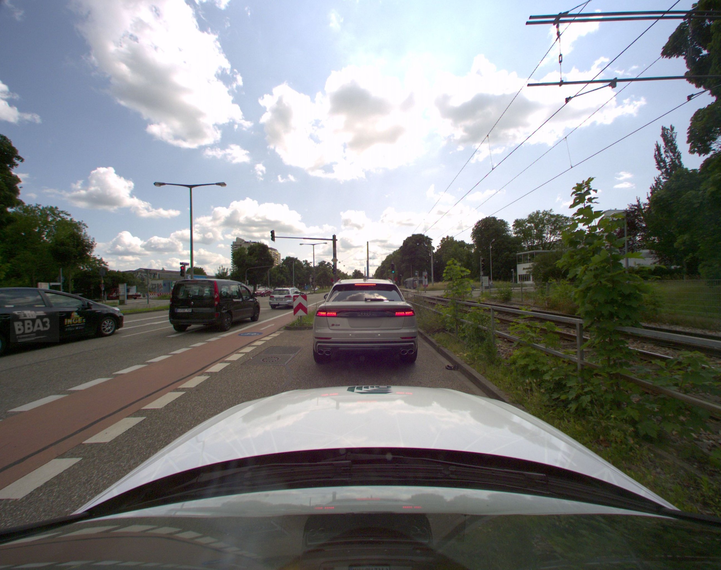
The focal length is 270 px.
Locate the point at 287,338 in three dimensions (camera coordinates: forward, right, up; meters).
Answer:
(7.76, -2.23, -1.56)

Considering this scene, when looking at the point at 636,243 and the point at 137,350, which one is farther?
the point at 636,243

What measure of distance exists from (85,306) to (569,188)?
38.3 ft

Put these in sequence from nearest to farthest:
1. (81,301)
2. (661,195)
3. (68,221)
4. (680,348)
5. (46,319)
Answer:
(680,348) < (46,319) < (81,301) < (661,195) < (68,221)

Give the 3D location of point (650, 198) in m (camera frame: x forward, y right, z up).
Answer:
(11.29, 11.94, 3.51)

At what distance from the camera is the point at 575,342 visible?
659cm

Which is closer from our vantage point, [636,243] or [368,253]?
[636,243]

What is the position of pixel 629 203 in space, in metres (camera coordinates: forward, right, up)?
(22.26, 21.75, 6.48)

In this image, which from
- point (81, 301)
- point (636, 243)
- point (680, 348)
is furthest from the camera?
point (636, 243)

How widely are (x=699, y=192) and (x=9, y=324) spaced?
20772mm

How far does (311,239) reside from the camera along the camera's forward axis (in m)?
22.5

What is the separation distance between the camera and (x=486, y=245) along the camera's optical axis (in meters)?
68.5

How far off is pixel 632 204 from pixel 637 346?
24.3 meters

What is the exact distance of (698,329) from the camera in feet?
25.1

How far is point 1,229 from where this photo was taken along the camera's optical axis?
17.5 meters

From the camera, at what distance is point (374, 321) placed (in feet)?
15.3

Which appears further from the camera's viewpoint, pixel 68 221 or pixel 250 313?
pixel 68 221

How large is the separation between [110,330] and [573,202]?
1213cm

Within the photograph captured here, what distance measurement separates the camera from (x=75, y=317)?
7485 millimetres

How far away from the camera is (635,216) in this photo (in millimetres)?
22050

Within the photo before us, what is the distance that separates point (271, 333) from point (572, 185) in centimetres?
833

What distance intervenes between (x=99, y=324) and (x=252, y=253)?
5878cm

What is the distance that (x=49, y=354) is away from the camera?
6.21m
